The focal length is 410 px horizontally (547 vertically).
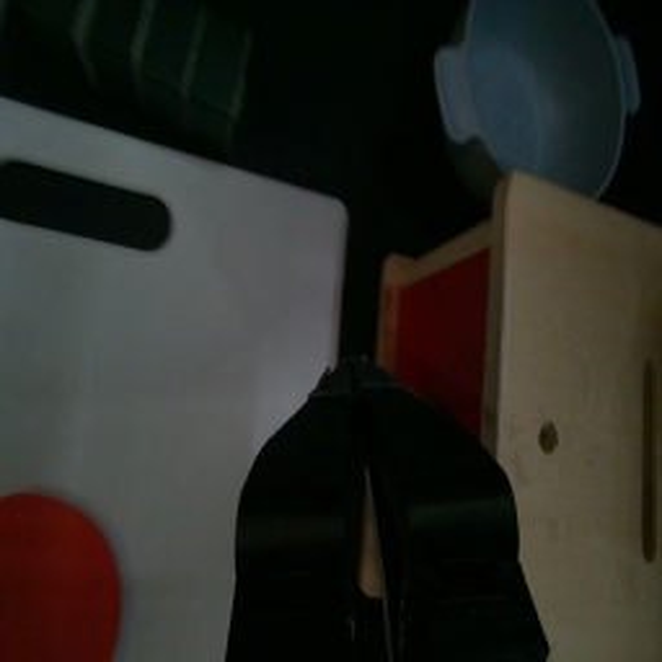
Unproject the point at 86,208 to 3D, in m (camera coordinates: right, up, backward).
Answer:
(-0.121, 0.046, -0.199)

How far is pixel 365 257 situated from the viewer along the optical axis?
246mm

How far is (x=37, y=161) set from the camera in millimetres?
193

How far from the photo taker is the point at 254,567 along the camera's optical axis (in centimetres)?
7.0

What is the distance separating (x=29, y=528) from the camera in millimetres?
179

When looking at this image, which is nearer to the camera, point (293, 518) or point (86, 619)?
point (293, 518)

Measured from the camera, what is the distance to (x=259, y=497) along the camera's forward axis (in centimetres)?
7.3

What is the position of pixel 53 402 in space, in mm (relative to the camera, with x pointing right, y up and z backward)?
(-131, -25, -189)

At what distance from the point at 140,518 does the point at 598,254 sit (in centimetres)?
22.7

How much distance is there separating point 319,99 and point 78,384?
0.176 metres

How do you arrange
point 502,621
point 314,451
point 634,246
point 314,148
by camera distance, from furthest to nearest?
point 314,148
point 634,246
point 314,451
point 502,621

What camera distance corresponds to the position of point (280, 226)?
23.0 centimetres

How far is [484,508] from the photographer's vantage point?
0.071m

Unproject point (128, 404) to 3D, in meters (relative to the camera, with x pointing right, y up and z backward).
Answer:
(-0.100, -0.027, -0.199)

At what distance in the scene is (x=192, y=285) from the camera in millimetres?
213

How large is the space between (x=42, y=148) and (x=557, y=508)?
0.257 m

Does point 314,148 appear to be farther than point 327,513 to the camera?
Yes

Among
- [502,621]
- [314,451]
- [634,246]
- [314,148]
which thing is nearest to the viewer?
[502,621]

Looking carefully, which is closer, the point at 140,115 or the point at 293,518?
the point at 293,518

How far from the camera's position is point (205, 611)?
0.668 ft

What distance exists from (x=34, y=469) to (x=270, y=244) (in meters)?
0.139

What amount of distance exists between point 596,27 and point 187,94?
0.264 metres

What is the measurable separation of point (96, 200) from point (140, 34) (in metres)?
0.063
